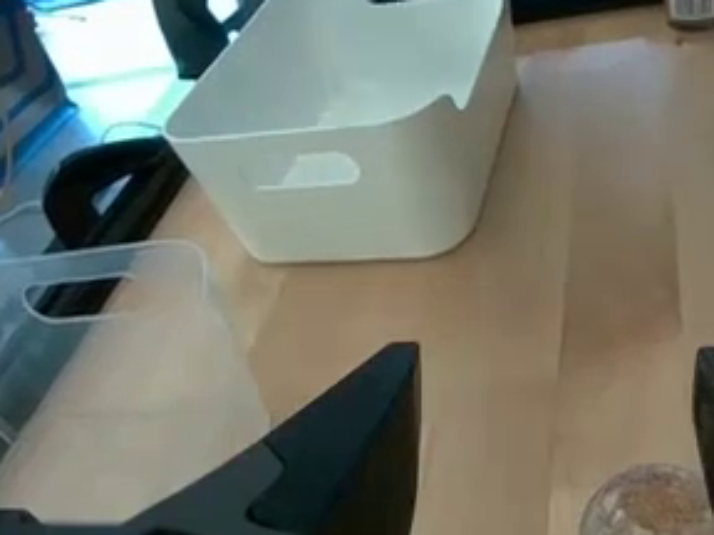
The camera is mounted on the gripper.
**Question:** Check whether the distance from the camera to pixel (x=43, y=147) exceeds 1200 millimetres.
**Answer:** Yes.

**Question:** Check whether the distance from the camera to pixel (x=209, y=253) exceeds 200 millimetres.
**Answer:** Yes.

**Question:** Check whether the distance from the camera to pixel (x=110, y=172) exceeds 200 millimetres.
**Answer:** Yes.

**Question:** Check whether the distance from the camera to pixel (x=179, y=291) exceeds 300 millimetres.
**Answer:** Yes.

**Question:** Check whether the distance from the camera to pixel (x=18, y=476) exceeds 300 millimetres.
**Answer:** Yes.

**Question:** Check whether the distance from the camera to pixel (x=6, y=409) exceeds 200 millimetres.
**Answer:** Yes.

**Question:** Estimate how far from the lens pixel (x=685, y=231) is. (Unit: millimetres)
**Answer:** 339 millimetres from the camera.

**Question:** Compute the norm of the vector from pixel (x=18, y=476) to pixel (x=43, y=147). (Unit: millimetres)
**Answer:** Around 2852 millimetres, point to point.

